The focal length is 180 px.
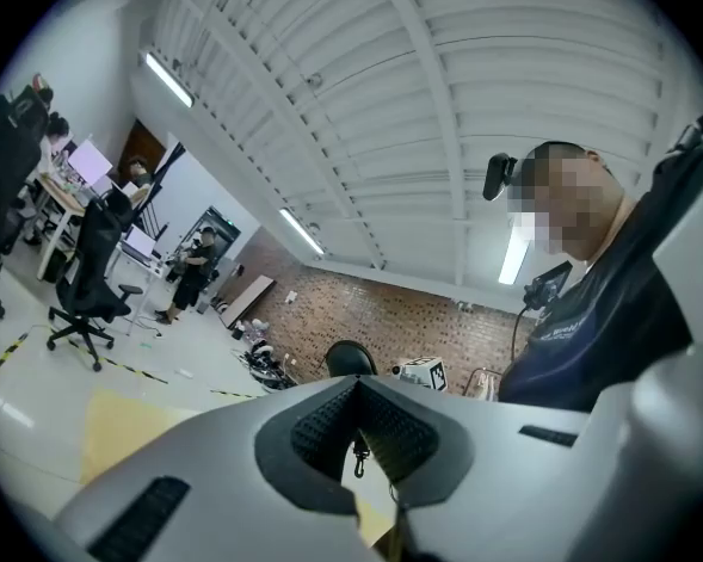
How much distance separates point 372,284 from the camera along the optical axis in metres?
3.342

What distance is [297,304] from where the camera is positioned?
13.029ft

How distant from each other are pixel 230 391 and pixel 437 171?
3.223 metres

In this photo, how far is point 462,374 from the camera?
1.901 meters

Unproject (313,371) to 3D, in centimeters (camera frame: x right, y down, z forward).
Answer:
(-66.6, 157.1, 288.3)

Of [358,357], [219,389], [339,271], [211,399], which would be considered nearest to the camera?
[358,357]

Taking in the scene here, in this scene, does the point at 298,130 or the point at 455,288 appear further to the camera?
the point at 455,288

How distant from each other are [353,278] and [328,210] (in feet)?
4.674

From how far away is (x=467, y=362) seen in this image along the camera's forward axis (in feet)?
6.393

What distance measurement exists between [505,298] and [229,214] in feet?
31.208

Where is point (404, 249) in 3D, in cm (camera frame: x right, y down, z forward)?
(85.3, -50.9, 284.7)

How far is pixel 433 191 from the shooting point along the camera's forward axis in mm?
1710

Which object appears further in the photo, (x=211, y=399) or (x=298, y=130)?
(x=298, y=130)

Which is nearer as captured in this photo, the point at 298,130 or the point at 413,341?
the point at 298,130

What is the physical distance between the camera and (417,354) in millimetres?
2313

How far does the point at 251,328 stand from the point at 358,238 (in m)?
3.282

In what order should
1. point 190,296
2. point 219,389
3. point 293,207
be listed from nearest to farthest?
point 219,389, point 190,296, point 293,207

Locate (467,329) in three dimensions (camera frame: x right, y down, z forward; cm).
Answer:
(158.0, 66.5, 215.9)

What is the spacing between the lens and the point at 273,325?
3.969 metres

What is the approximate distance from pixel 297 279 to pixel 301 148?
10.476ft

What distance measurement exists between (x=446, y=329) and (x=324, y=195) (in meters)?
2.670

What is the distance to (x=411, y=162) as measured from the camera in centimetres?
155.2

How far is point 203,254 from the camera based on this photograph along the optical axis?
2.089 m
